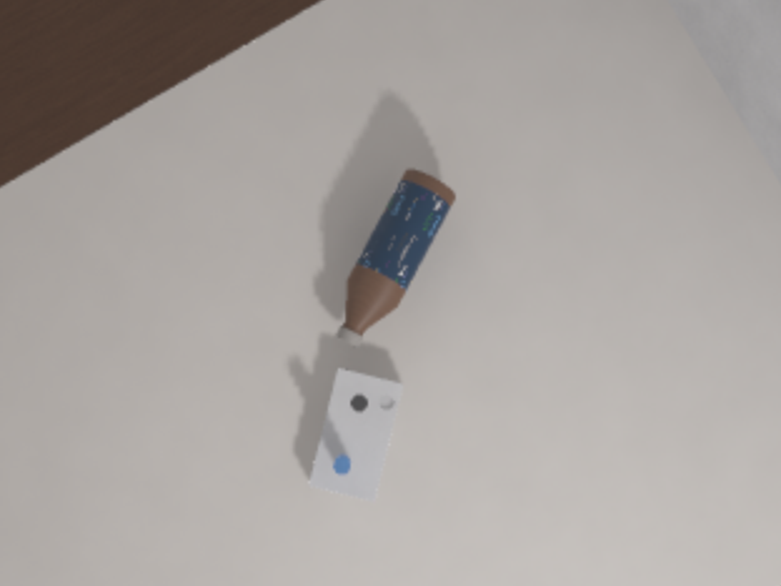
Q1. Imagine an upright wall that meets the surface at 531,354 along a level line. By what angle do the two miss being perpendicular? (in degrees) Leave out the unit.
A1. 0

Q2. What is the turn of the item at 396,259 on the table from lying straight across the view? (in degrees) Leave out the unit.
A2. 62

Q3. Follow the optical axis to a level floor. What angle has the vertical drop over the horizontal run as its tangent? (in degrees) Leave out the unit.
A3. 82

